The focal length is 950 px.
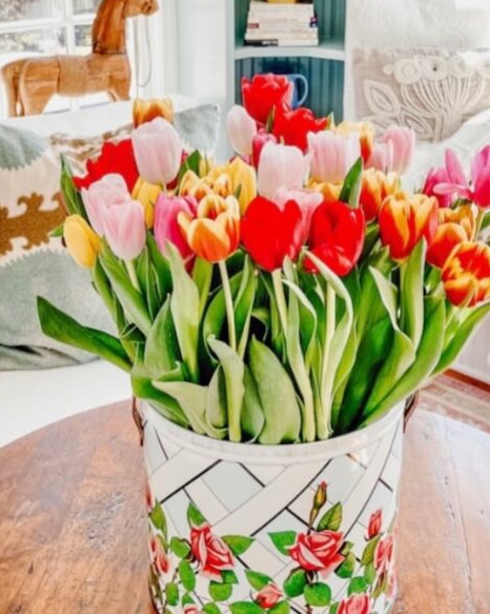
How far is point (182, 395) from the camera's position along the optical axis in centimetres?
77

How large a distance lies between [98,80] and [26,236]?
1.12 metres

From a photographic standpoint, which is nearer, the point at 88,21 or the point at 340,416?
the point at 340,416

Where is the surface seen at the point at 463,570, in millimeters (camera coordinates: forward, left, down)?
(1022, -229, 275)

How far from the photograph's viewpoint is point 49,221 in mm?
1746

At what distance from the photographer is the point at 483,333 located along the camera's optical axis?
2.61 metres

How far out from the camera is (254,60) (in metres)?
3.25

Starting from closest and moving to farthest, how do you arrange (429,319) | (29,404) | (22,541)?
(429,319) < (22,541) < (29,404)

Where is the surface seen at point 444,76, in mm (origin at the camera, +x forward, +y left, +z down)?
(2644, -557, -645)

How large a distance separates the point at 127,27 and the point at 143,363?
252 cm

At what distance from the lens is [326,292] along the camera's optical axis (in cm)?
74

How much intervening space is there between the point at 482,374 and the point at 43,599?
6.34 feet

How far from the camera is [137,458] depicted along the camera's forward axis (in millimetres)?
1232

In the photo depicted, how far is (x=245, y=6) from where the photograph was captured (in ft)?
10.3

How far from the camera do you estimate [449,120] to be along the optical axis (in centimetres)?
267

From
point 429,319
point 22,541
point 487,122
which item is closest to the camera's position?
point 429,319

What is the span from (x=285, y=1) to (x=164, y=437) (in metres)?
2.51

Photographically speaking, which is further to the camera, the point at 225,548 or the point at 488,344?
the point at 488,344

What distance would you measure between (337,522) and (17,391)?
1025 millimetres

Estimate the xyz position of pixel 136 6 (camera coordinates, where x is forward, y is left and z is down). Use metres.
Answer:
(2.73, 0.32, -0.88)

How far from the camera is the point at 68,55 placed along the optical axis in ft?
8.96

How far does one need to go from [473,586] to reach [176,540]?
0.34 m

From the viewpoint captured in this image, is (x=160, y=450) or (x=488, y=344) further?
(x=488, y=344)
